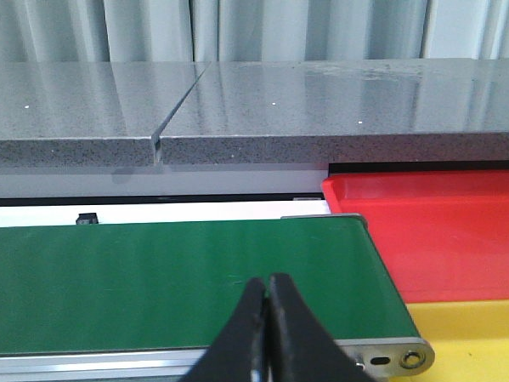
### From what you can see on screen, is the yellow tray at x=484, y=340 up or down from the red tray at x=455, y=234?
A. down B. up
A

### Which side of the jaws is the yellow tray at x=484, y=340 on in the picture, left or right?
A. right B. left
A

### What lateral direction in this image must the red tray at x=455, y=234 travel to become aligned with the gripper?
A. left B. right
A

